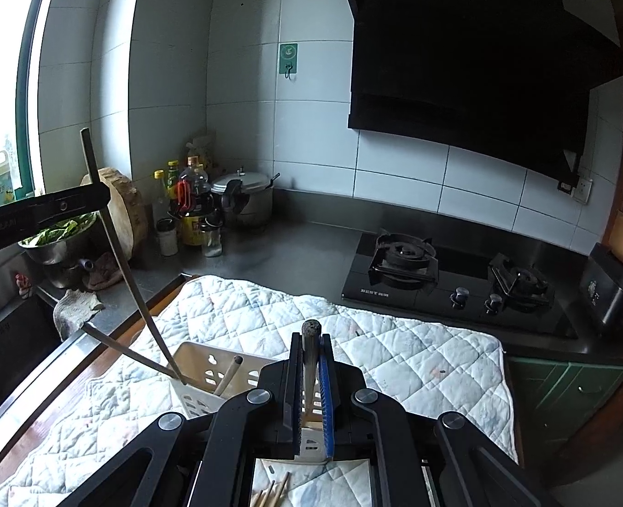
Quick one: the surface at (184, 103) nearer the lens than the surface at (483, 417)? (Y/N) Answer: N
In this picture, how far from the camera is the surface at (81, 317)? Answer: around 516 mm
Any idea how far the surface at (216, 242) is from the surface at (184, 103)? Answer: around 605 mm
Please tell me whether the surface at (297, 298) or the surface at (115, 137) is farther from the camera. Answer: the surface at (115, 137)
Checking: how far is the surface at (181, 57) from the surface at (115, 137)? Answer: around 400 mm
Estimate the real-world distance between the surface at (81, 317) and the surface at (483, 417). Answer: around 882 mm
